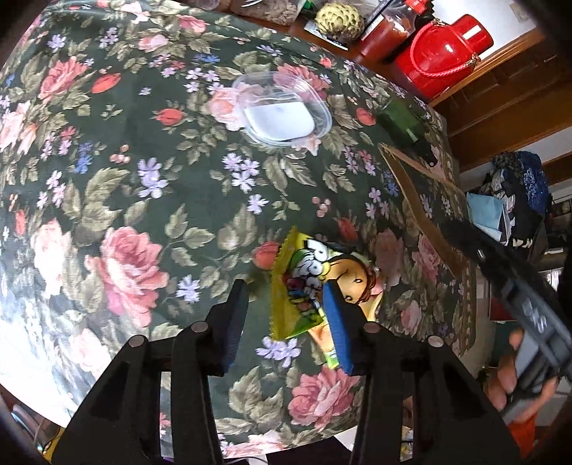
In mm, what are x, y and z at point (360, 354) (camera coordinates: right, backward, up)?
(26, -65, -43)

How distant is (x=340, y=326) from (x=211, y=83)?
185mm

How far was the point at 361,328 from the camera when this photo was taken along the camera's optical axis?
76mm

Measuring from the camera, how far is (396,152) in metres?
0.203

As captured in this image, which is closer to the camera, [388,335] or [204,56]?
[388,335]

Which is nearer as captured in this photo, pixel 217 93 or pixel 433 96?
pixel 217 93

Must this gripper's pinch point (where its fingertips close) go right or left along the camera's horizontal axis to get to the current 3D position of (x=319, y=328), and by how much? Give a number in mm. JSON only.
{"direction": "right", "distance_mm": 20}

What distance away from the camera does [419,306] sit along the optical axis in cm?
17.6

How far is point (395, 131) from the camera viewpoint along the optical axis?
0.198m

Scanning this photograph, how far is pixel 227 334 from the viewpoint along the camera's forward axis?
0.242 ft

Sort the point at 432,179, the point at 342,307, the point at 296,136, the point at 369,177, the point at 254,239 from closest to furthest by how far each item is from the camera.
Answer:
the point at 342,307, the point at 254,239, the point at 296,136, the point at 369,177, the point at 432,179

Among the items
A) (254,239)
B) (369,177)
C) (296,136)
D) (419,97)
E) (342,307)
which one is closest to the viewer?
(342,307)

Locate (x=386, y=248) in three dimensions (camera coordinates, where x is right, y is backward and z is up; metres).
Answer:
(0.084, -0.170, -0.015)

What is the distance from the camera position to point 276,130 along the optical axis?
0.151 metres

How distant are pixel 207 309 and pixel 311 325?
0.060m

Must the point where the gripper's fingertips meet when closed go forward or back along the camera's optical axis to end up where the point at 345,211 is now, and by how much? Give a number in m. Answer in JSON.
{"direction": "forward", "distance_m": 0.031}

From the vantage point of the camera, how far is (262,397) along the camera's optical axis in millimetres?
112

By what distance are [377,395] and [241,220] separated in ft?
0.372

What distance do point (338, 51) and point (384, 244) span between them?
267 mm

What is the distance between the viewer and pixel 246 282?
12.5 centimetres

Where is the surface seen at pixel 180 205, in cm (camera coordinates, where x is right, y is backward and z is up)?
(-6.2, -11.8, 1.5)

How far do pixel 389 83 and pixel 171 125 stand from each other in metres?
0.275

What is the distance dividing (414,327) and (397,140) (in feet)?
0.636

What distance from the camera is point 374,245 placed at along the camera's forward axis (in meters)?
0.165

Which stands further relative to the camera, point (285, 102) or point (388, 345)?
point (285, 102)

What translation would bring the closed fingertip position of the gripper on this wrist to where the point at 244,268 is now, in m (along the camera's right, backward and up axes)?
(-0.024, 0.004, 0.013)

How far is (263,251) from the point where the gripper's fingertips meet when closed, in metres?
0.026
